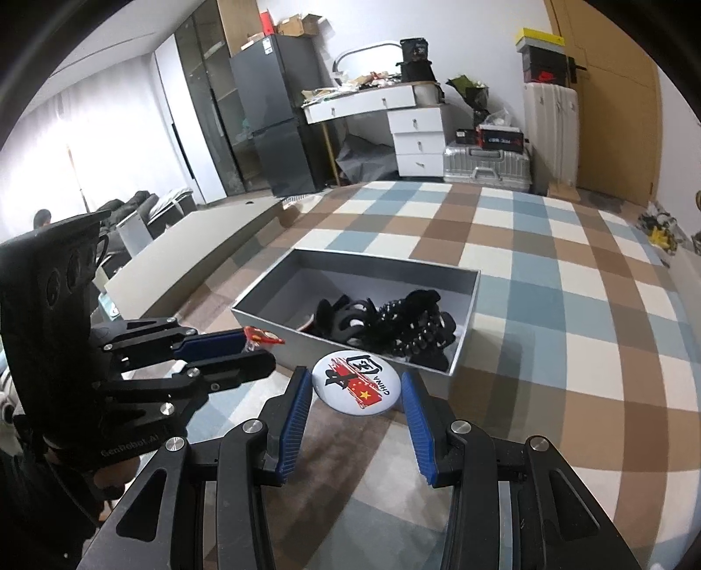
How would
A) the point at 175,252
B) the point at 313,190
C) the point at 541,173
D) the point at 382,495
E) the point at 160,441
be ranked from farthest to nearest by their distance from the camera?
the point at 313,190 → the point at 541,173 → the point at 175,252 → the point at 382,495 → the point at 160,441

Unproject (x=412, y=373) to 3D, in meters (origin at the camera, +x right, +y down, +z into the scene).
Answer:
(0.023, 0.030, 0.113)

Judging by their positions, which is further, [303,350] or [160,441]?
[303,350]

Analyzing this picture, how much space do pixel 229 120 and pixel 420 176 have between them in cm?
186.1

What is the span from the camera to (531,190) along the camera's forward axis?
1.23 meters

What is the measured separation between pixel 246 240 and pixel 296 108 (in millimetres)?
1779

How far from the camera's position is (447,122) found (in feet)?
4.49

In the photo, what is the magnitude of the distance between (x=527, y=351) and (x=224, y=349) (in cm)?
23.3

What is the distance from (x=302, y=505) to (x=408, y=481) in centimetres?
7.4

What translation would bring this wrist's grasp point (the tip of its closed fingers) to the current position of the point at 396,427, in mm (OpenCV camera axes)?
(26, 51, 49)

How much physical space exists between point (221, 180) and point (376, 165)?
6.050 ft

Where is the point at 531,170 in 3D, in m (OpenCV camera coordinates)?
(0.972, -0.753, 1.158)

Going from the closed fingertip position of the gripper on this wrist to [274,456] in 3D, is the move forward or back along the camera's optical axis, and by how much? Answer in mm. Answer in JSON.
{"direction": "back", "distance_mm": 61}

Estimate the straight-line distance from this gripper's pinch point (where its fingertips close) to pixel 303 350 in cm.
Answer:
7.4

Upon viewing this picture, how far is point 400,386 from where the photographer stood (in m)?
0.12

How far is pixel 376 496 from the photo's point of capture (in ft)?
0.47

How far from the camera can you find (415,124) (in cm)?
135.4

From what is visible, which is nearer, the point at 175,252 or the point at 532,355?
the point at 532,355

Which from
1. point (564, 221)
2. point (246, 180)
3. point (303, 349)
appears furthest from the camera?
point (246, 180)

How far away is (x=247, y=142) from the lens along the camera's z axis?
202.7 cm

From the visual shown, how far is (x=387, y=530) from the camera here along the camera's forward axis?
0.405 feet

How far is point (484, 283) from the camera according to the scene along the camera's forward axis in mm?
269

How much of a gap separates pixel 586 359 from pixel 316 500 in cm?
24.6

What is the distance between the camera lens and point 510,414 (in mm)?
163

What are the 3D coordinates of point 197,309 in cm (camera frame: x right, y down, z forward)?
(-23.0, 0.8, 33.8)

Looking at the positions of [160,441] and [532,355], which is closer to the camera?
[160,441]

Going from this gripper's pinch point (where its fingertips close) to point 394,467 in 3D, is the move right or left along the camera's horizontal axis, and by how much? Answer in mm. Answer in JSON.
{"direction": "right", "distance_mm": 23}
